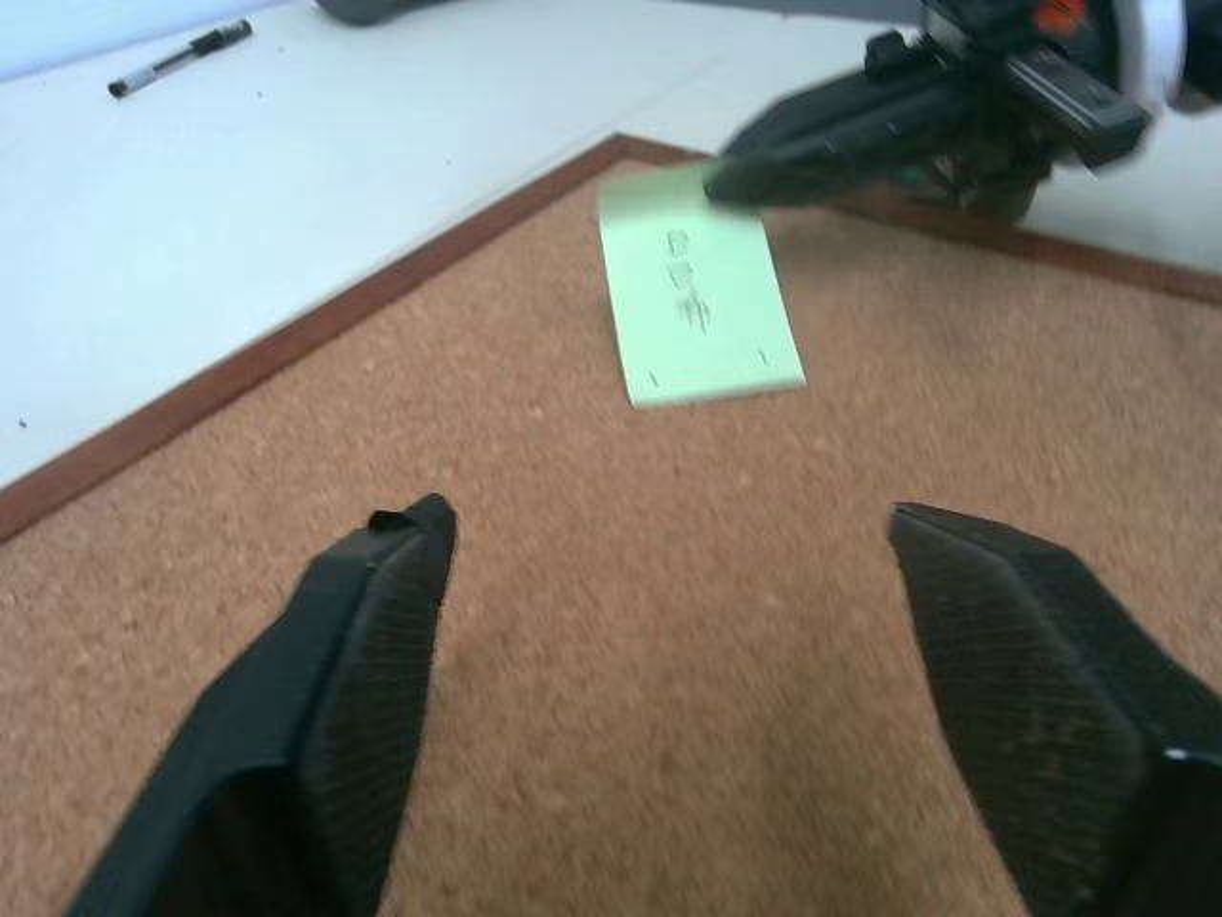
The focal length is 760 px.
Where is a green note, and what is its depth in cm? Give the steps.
Position in the image: (701, 323)
Endpoints: (612, 297), (774, 269)
Size in the image = √((774 - 612)² + (297 - 269)²) = 164 px
Actual size ≈ 4.8 cm
Distance from the camera = focal length × actual size / size in the image = 760 × 4.8 / 164 = 22.2 cm
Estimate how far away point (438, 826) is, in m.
0.130
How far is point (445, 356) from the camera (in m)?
0.231
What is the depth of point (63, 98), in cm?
44.8
